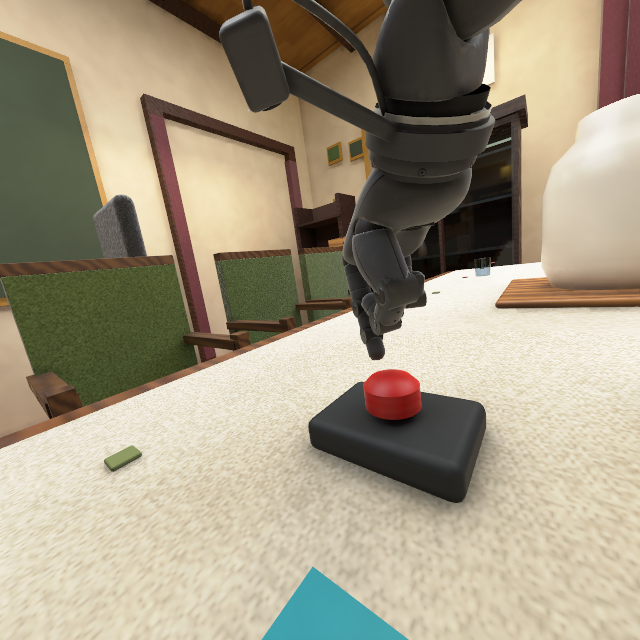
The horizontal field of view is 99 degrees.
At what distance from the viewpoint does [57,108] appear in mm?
2236

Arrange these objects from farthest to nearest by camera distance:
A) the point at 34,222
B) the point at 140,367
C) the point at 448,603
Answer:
the point at 34,222, the point at 140,367, the point at 448,603

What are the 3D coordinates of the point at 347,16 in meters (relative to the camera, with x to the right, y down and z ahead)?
(0.347, -3.828, 3.447)

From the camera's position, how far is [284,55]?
392.3cm

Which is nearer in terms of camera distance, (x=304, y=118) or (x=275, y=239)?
(x=275, y=239)

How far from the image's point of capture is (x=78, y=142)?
2339 millimetres

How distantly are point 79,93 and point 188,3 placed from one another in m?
1.760

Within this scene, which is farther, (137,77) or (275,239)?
(275,239)

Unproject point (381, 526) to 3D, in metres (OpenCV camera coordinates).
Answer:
(0.034, 0.115, 0.153)

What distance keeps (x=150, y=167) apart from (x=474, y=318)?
3443 millimetres

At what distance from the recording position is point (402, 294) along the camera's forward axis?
0.176 metres

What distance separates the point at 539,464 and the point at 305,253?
1813 millimetres

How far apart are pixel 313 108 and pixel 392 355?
525.3cm

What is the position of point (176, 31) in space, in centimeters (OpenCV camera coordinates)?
(-157.9, -317.5, 300.8)

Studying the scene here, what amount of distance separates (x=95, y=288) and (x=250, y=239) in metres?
2.969

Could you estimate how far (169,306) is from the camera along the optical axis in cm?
120.3

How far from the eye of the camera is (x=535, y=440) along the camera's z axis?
20.1 cm

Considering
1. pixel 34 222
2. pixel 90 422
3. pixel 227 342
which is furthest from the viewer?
pixel 34 222

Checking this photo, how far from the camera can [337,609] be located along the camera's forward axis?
0.389 feet

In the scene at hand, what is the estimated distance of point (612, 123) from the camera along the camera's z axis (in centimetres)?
53.7

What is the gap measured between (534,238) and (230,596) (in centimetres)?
397.9

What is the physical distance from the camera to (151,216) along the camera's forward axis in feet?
9.298

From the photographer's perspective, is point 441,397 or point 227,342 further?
point 227,342
